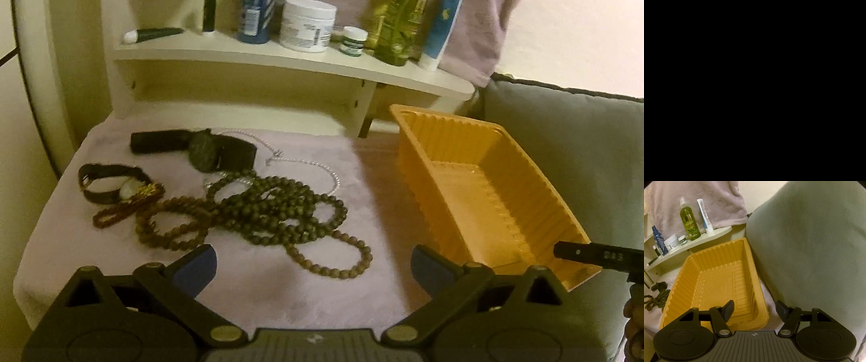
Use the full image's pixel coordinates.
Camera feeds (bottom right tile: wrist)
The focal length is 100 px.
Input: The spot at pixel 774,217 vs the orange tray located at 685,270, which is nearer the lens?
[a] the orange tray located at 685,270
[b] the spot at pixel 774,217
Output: [b]
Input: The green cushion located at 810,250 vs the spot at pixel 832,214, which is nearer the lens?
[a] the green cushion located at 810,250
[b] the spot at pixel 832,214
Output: [b]
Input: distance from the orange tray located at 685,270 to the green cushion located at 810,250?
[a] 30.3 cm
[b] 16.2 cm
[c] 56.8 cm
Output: [a]
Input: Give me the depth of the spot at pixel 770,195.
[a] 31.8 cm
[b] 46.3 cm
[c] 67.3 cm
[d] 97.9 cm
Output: [a]
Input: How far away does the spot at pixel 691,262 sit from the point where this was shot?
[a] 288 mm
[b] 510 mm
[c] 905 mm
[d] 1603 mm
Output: [a]
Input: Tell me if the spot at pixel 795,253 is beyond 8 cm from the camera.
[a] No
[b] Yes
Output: [b]
